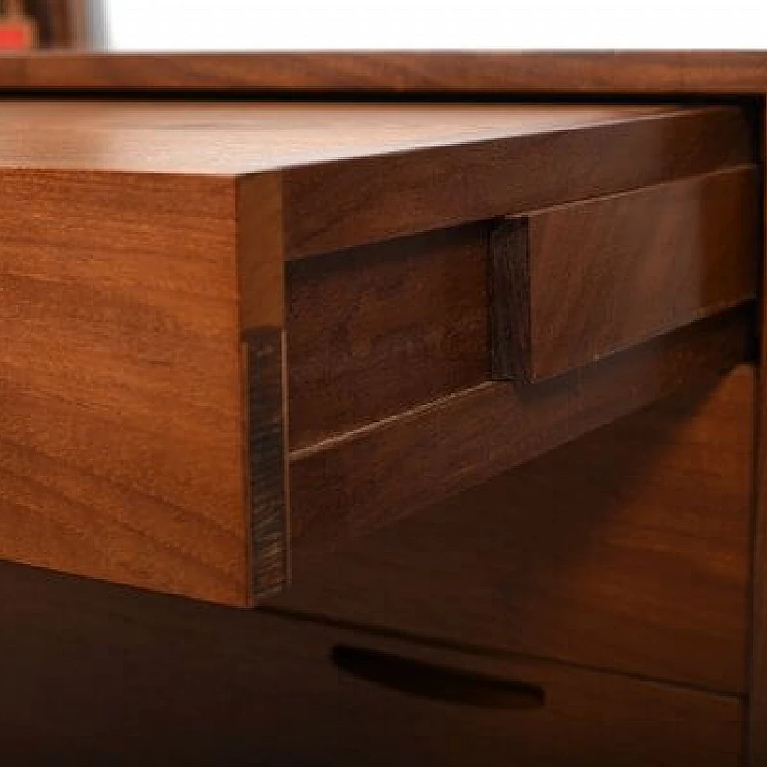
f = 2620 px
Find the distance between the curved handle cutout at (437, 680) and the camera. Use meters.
approx. 1.136 meters
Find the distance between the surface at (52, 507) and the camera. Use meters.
approx. 0.801 meters
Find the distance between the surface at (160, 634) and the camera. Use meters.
approx. 1.200 meters
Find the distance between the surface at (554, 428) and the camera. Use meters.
approx. 0.916 meters
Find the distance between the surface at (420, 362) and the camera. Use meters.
approx. 0.858 meters
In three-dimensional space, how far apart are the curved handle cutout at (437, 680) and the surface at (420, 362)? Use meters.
approx. 0.309 meters
